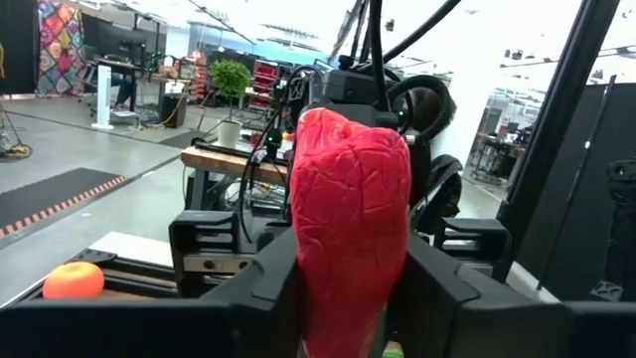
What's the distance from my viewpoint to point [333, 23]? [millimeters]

Estimated at 4984 millimeters.

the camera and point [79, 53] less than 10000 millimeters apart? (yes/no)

Yes

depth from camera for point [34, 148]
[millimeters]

Around 3398 millimeters.

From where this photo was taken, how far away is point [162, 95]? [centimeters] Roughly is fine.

Estimated at 534 centimeters.

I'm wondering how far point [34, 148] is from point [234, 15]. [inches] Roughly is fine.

The distance is about 128 inches.

